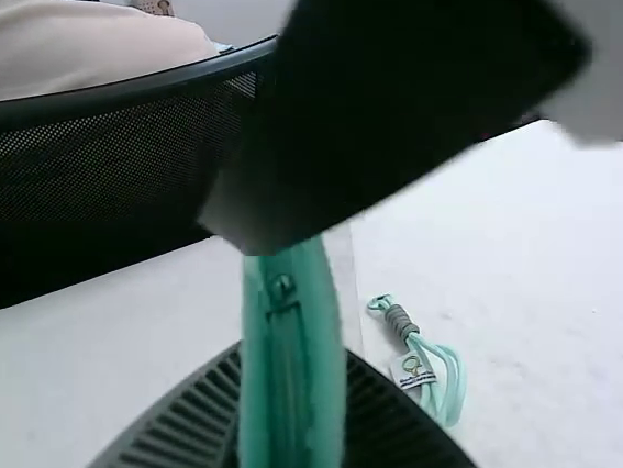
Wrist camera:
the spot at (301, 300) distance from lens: 10 cm
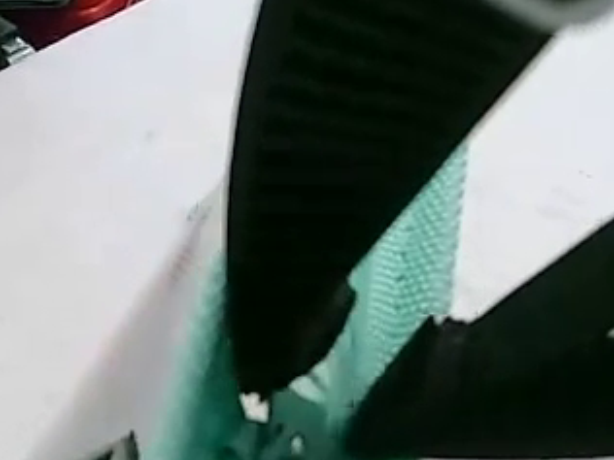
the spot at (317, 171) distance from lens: 9 cm
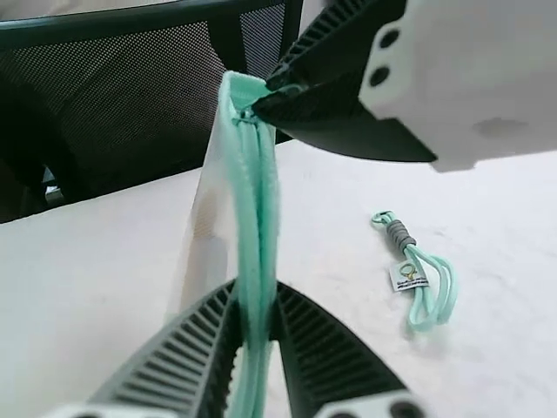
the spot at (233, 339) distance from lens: 11 cm
